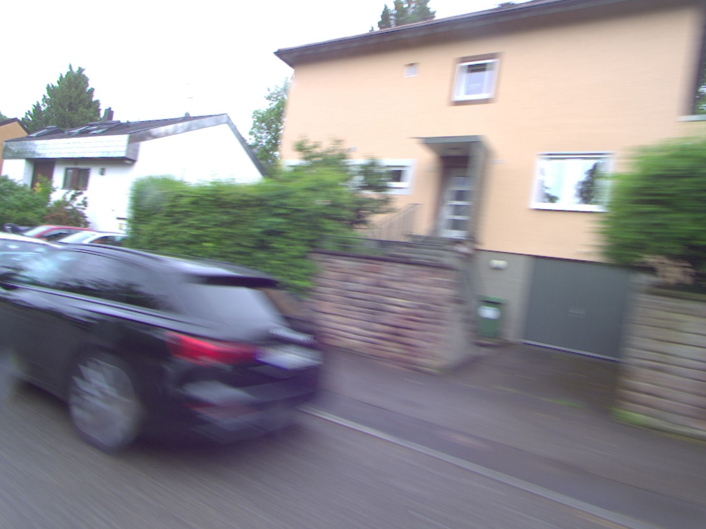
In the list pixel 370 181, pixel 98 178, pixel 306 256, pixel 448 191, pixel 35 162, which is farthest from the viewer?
pixel 35 162

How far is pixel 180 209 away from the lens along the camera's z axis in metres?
10.6

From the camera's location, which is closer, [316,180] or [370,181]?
[316,180]

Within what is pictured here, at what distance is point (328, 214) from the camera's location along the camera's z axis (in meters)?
8.62

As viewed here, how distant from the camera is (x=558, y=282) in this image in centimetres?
1075

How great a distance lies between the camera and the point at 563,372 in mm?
8430

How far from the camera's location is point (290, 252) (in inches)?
338

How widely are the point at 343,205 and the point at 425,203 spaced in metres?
4.66

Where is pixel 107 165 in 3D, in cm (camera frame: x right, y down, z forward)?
(-1282, -497, 2326)

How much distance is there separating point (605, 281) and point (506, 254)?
2.39m

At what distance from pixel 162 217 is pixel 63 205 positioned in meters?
17.0

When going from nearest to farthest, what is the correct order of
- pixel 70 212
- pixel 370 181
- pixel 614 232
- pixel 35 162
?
pixel 614 232
pixel 370 181
pixel 70 212
pixel 35 162

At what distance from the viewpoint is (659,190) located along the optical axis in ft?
17.8

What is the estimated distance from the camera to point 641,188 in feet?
18.5

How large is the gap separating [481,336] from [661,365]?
5.36 metres

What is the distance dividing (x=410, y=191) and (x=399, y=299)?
20.8 feet

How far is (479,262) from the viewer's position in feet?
38.7

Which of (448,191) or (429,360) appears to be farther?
(448,191)

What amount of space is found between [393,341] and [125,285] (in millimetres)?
4700

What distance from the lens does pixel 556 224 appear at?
10.9m

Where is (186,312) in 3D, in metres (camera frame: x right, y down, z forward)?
(-1.16, 0.33, 3.06)

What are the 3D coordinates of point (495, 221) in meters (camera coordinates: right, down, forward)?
(3.87, -1.13, 11.69)

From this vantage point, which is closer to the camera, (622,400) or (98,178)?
(622,400)
